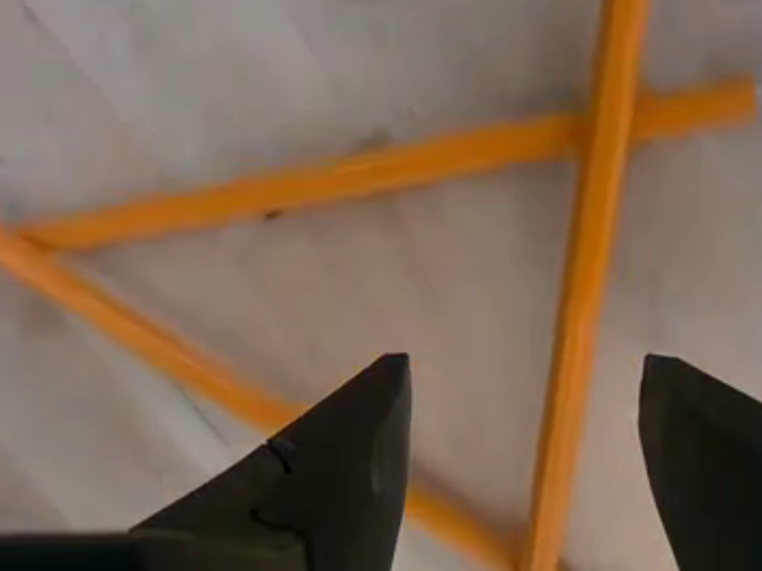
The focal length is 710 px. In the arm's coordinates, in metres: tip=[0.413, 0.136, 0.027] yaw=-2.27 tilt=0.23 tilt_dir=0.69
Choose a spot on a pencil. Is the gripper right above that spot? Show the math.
Pencil: at (626, 3)
Where the gripper would land: (556, 330)
Error right in the picture ≈ 0.009 m
Error up in the picture ≈ 0.057 m
Picture right, in the arm's axes = (cos(yaw), sin(yaw)) = (cos(-2.27), sin(-2.27)) = (-0.644, -0.765)
Picture up, in the arm's axes = (-sin(yaw), cos(yaw)) = (0.765, -0.644)
Move = error right * picture right + error up * picture up = 0.009 * (-0.644, -0.765) + 0.057 * (0.765, -0.644) = (0.038, -0.044) m
Target = tip + move = (0.413, 0.136) + (0.038, -0.044) = (0.451, 0.092) m
Distance to move = sqrt(0.038^2 + (-0.044)^2) = 0.058 m
Lined up (within 0.02 m)? 0.058 >= 0.02, so no
